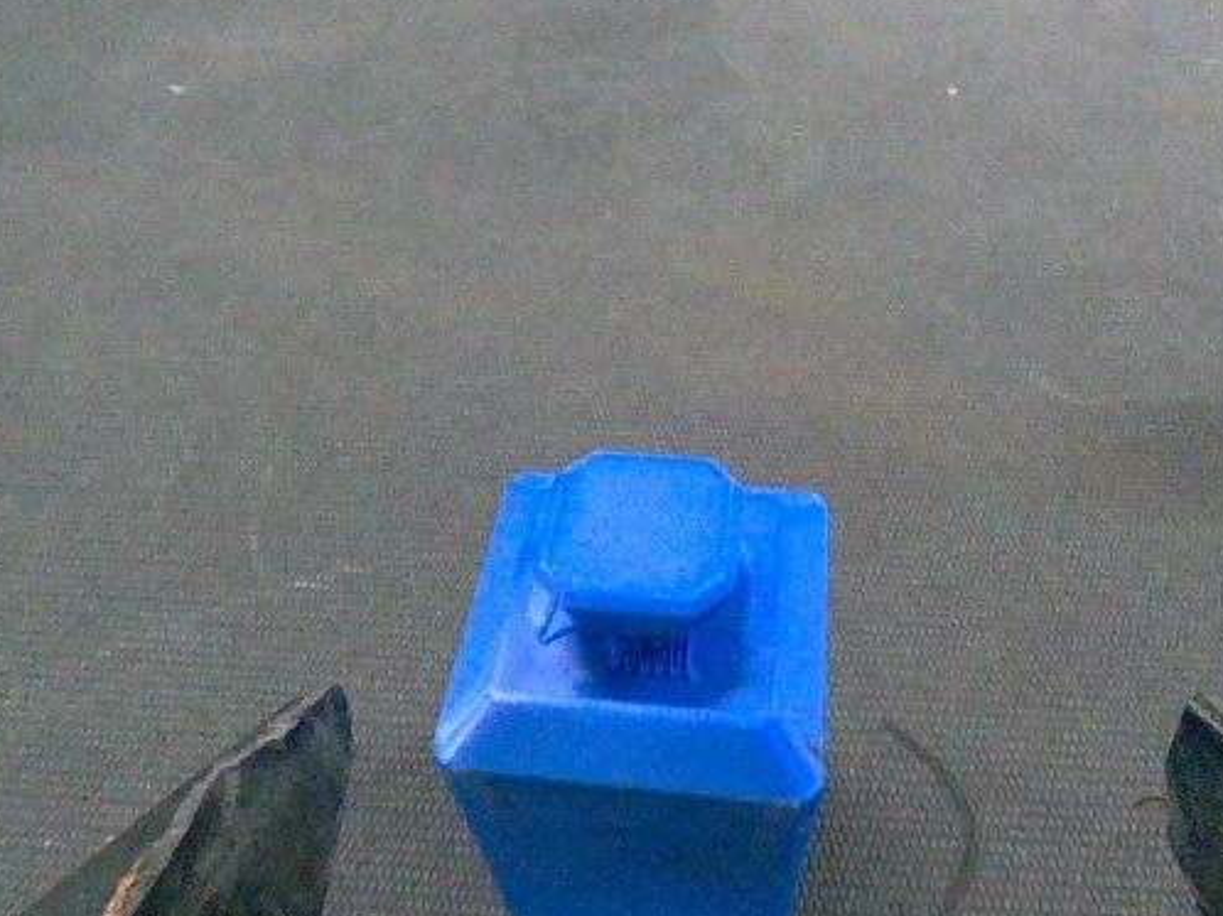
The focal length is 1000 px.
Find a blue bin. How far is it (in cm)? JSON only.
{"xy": [632, 737], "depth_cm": 11.3}
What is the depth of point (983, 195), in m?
0.32
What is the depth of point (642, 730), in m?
0.11
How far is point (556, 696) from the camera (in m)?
0.11
